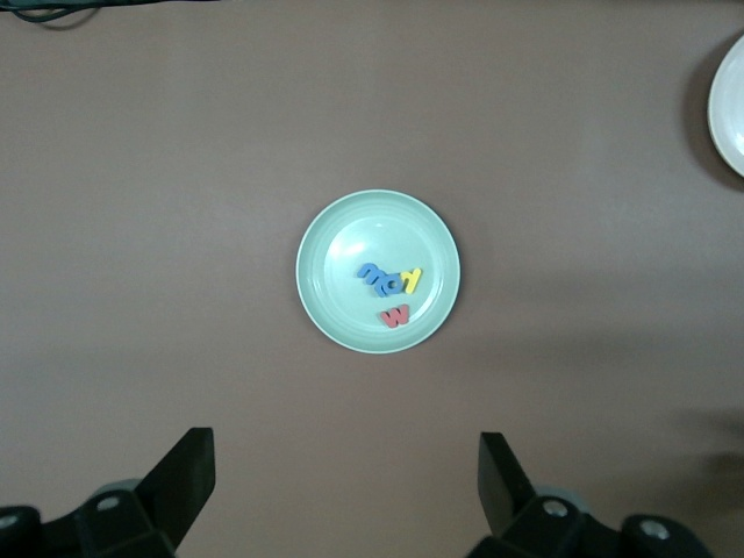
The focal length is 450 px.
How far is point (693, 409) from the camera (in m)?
0.560
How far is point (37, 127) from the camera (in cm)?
59.3
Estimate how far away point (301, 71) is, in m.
0.565
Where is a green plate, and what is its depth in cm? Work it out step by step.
Location: (386, 229)
Edges: (297, 271), (459, 271)
Apparent size = 459 - 297 = 162 px
Actual size ≈ 19.9 cm
Depth = focal length × actual size / apparent size = 450 × 19.9 / 162 = 55.3 cm
